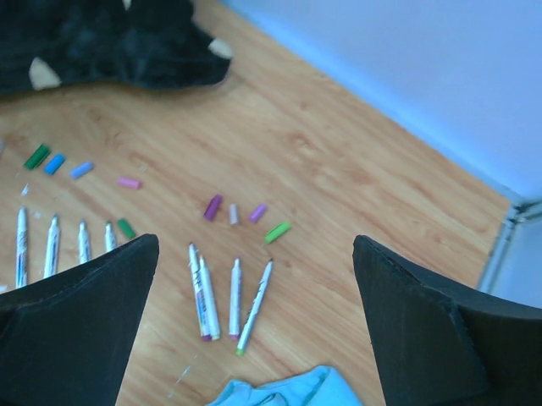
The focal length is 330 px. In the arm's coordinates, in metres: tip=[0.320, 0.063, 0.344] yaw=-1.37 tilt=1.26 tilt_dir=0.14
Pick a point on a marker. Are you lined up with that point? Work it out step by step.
Marker: pixel (257, 304)
Spot straight below the gripper: (219, 304)
Gap right in the image ≈ 0.051 m
Gap up in the image ≈ 0.001 m
Image right, in the arm's axes = (cos(yaw), sin(yaw)) = (cos(-1.37), sin(-1.37)) = (0.199, -0.980)
Image up, in the arm's axes = (-sin(yaw), cos(yaw)) = (0.980, 0.199)
Move = gap right × image right + gap up × image up = 0.051 × (0.199, -0.980) + 0.001 × (0.980, 0.199) = (0.011, -0.050) m
Goal = tip + move = (0.320, 0.063) + (0.011, -0.050) = (0.331, 0.013) m
Length of the move = √(0.011² + (-0.050)²) = 0.051 m
Lined up (within 0.02 m)? 0.051 ≥ 0.02, so no
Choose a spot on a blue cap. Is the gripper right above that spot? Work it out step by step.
Blue cap: pixel (57, 161)
Spot straight below the gripper: (219, 304)
Gap right in the image ≈ -0.244 m
Gap up in the image ≈ 0.191 m
Image right, in the arm's axes = (cos(yaw), sin(yaw)) = (cos(-1.37), sin(-1.37)) = (0.199, -0.980)
Image up, in the arm's axes = (-sin(yaw), cos(yaw)) = (0.980, 0.199)
Move = gap right × image right + gap up × image up = -0.244 × (0.199, -0.980) + 0.191 × (0.980, 0.199) = (0.139, 0.277) m
Goal = tip + move = (0.320, 0.063) + (0.139, 0.277) = (0.459, 0.340) m
Length of the move = √(0.139² + 0.277²) = 0.310 m
Lined up (within 0.02 m)? 0.310 ≥ 0.02, so no
